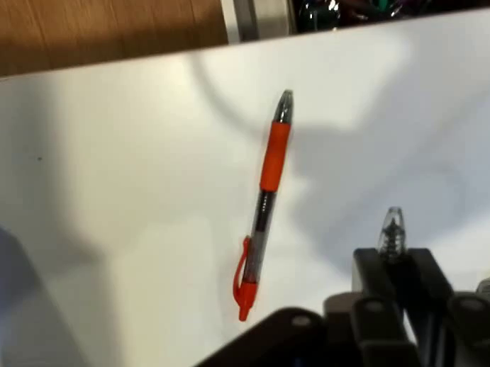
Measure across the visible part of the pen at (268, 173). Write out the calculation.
True span ≈ 13.7 cm
Opposite edges: (238, 316), (286, 90)
Span in pixels = √((286 − 238)² + (316 − 90)²) = 231 px
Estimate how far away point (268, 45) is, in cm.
26.8
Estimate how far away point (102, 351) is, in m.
0.333
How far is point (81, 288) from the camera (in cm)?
31.6
